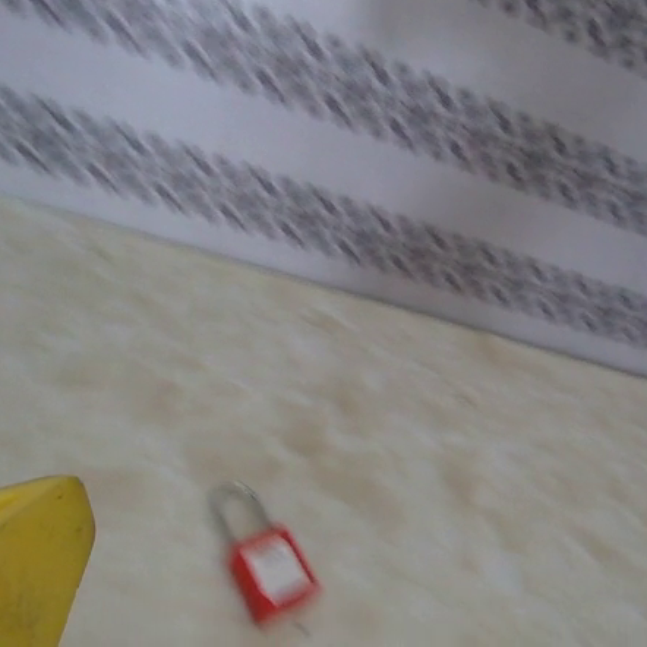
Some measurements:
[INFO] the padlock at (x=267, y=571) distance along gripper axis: 16 cm
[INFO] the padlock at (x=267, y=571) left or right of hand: left
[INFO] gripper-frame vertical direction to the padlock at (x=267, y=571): down
